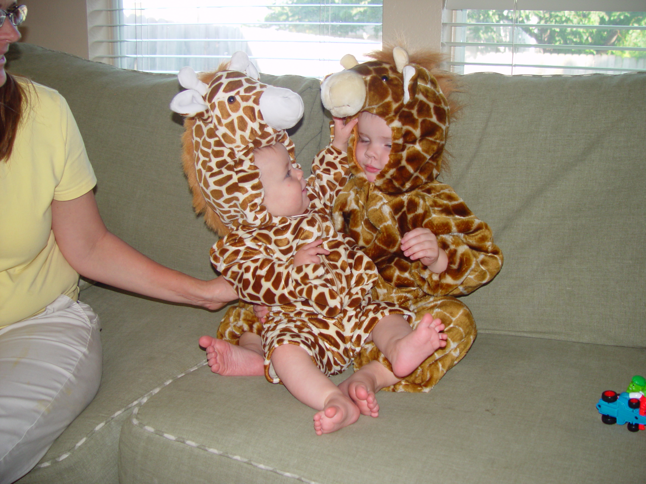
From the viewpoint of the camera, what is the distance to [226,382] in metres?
1.20

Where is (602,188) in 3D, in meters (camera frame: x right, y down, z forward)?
(0.68, -0.13, 1.27)

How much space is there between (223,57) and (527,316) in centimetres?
203

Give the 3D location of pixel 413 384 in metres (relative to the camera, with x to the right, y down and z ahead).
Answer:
(0.20, 0.32, 1.18)

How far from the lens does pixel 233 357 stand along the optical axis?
1230 mm

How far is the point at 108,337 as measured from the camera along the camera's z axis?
55.7 inches

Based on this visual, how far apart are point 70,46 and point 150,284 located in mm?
2047

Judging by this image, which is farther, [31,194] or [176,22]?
[176,22]

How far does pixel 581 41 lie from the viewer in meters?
2.12

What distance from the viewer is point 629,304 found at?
1247 mm

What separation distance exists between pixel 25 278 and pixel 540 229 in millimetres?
1245

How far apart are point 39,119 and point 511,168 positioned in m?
1.13

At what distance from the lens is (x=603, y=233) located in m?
1.26

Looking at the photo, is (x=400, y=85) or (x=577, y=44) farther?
(x=577, y=44)

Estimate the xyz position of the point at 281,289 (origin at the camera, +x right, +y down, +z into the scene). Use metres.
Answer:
(-0.10, 0.11, 1.22)

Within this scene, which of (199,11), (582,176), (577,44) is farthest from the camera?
(199,11)

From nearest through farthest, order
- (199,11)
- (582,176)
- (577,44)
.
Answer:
(582,176) < (577,44) < (199,11)

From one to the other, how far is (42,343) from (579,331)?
1.26 metres

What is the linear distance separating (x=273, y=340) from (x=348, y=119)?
0.60 meters

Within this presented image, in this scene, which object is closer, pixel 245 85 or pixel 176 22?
pixel 245 85

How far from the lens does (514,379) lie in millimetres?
1160

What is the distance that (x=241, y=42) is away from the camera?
2633 millimetres

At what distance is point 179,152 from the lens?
1558mm
